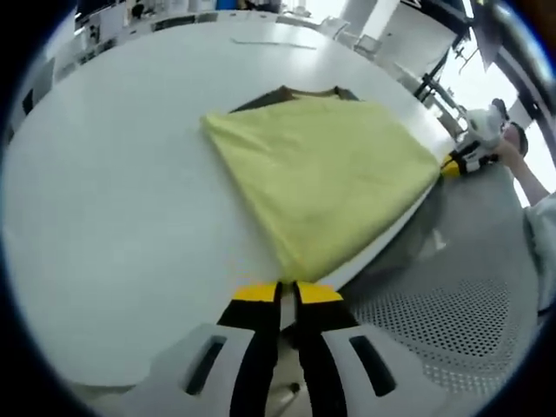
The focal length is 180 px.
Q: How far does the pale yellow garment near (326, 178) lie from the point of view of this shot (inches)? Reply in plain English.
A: The camera is separated from the pale yellow garment near (326, 178) by 7.0 in.
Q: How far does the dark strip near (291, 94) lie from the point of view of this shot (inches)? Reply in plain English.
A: The camera is separated from the dark strip near (291, 94) by 9.5 in.
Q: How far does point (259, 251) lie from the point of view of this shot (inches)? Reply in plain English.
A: The camera is separated from point (259, 251) by 5.3 in.
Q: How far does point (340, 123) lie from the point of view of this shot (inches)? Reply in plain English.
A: The camera is separated from point (340, 123) by 9.1 in.
